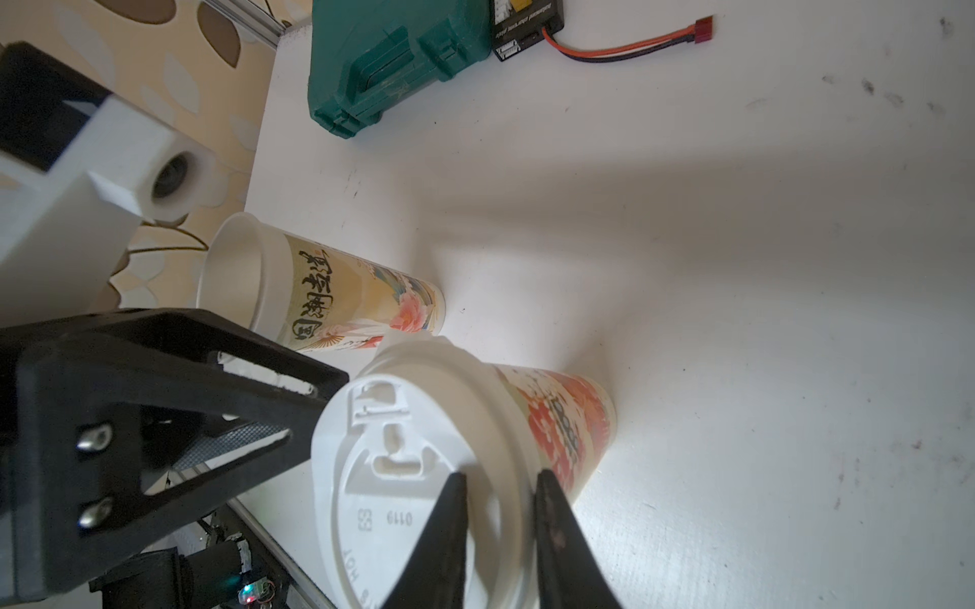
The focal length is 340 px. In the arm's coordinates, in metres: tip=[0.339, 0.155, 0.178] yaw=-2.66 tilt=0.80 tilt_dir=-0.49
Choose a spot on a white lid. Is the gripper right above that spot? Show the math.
White lid: at (428, 417)
Where the gripper would land: (498, 491)
Offset right in the picture ≈ -0.023 m
Offset up in the picture ≈ 0.018 m
Picture right, in the arm's axes = (cos(yaw), sin(yaw)) = (cos(-2.66), sin(-2.66)) = (-0.886, -0.463)
Picture up, in the arm's axes = (-sin(yaw), cos(yaw)) = (0.463, -0.886)
Move = offset right · picture right + offset up · picture up = -0.023 · (-0.886, -0.463) + 0.018 · (0.463, -0.886) = (0.029, -0.005) m
Target = tip + move = (0.339, 0.155) + (0.029, -0.005) = (0.368, 0.150) m
Length of the move = √(0.029² + (-0.005)²) = 0.029 m
Lined up (within 0.02 m)? 0.029 ≥ 0.02, so no
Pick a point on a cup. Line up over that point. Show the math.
Cup: at (313, 297)
Where the gripper would land: (498, 491)
Offset right in the picture ≈ -0.157 m
Offset up in the picture ≈ 0.071 m
Picture right, in the arm's axes = (cos(yaw), sin(yaw)) = (cos(-2.66), sin(-2.66)) = (-0.886, -0.463)
Picture up, in the arm's axes = (-sin(yaw), cos(yaw)) = (0.463, -0.886)
Move = offset right · picture right + offset up · picture up = -0.157 · (-0.886, -0.463) + 0.071 · (0.463, -0.886) = (0.172, 0.010) m
Target = tip + move = (0.339, 0.155) + (0.172, 0.010) = (0.511, 0.165) m
Length of the move = √(0.172² + 0.010²) = 0.172 m
Already lined up (within 0.02 m)? 0.172 ≥ 0.02, so no
